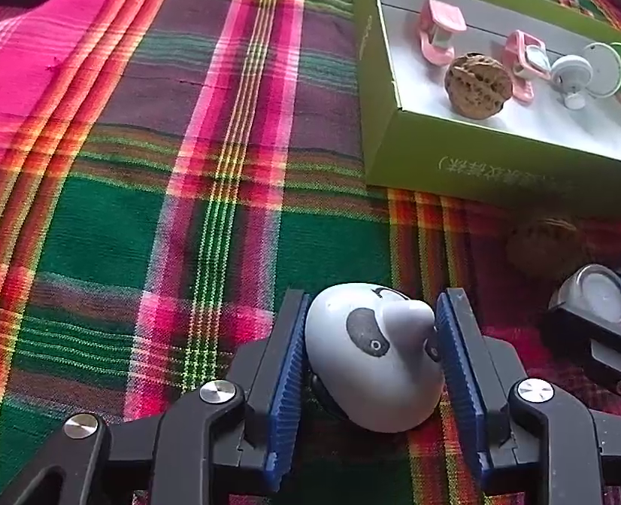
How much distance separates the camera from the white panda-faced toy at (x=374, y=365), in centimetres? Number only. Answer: 10.5
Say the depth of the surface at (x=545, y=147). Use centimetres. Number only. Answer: 14.1
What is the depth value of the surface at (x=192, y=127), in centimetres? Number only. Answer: 16.6
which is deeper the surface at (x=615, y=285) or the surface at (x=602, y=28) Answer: surface at (x=602, y=28)
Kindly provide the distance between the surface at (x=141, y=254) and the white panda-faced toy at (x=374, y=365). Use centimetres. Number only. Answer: 7.7
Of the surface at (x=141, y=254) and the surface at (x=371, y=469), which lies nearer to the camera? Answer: surface at (x=371, y=469)
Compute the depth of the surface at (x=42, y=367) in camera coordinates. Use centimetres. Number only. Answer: 11.2
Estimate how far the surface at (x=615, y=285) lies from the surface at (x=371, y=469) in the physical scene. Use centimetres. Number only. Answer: 10.4
